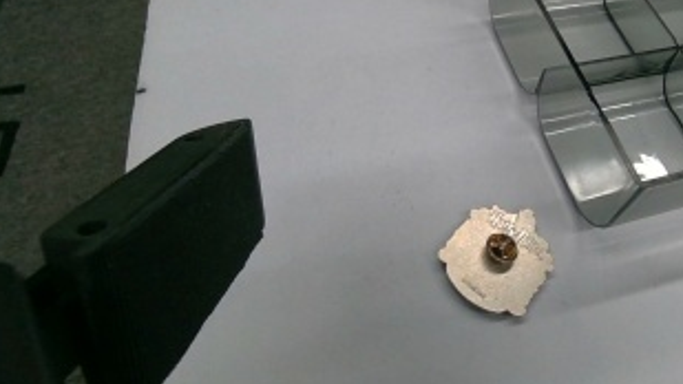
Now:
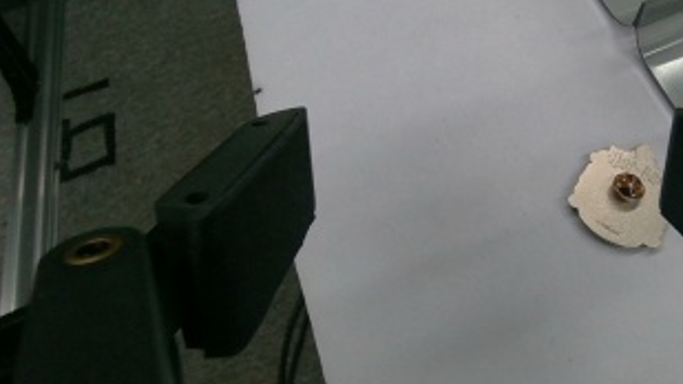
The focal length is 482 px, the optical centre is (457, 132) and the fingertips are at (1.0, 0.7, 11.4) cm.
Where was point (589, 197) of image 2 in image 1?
[460, 253]
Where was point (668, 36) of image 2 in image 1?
[566, 109]
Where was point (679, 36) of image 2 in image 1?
[576, 110]
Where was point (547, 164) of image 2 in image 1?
[424, 213]
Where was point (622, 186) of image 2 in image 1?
[494, 246]
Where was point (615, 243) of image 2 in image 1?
[478, 306]
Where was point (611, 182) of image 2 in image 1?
[485, 241]
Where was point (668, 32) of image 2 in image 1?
[567, 105]
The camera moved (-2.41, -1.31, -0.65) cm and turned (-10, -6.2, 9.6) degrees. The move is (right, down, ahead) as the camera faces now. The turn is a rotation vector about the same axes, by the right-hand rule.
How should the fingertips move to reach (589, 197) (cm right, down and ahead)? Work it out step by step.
Match in image 1: (460, 253)
Lens distortion: small
Corrected for the turn = (460, 253) rotated by (10, 6.2, -9.6) degrees = (524, 161)
Shift in x = 524 - 589 = -65 px
Pixels from centre = 524 - 457 = 67 px
Depth = (focal length * move right - pixels from centre * move ahead) / shift = (482 * (-2.41) - 67 * (-0.65)) / (-65) = (-1161.62 - (-43.55)) / (-65) = -1118.07 / (-65) = 17.2 cm
Right of the camera = (x - centre x) * depth / focal length = (589 - 457) * 17.2 / 482 = 4.7 cm
Down from the camera = (y - centre y) * depth / focal length = (197 - 132) * 17.2 / 482 = 2.3 cm
Offset = (right, down, depth) - fingertips = (4.7, 2.3, 17.2) - (1.0, 0.7, 11.4) = (3.7, 1.6, 5.8) cm
Would closing now pinch that exact spot? no
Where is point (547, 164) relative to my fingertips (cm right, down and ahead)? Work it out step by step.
Match in image 1: (424, 213)
Lens distortion: small
Corrected for the turn = (424, 213) rotated by (10, 6.2, -9.6) degrees = (483, 128)
Shift in x = 483 - 547 = -64 px
Pixels from centre = 483 - 457 = 26 px
Depth = (focal length * move right - pixels from centre * move ahead) / shift = (482 * (-2.41) - 26 * (-0.65)) / (-64) = (-1161.62 - (-16.9)) / (-64) = -1144.72 / (-64) = 17.9 cm
Right of the camera = (x - centre x) * depth / focal length = (547 - 457) * 17.9 / 482 = 3.3 cm
Down from the camera = (y - centre y) * depth / focal length = (164 - 132) * 17.9 / 482 = 1.2 cm
Offset = (right, down, depth) - fingertips = (3.3, 1.2, 17.9) - (1.0, 0.7, 11.4) = (2.3, 0.5, 6.5) cm
Would closing now pinch that exact spot? no
